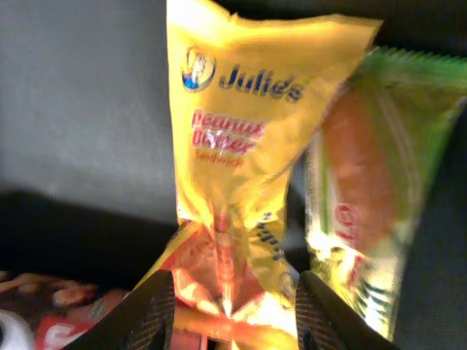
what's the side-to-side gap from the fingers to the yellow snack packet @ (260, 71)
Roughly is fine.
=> Right by 0.01m.
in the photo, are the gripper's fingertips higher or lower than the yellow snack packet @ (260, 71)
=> Lower.
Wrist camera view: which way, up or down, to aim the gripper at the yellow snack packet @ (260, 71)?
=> Up.
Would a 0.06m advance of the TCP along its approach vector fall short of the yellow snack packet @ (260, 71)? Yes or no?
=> No.
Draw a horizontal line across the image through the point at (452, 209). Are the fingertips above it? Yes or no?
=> No.
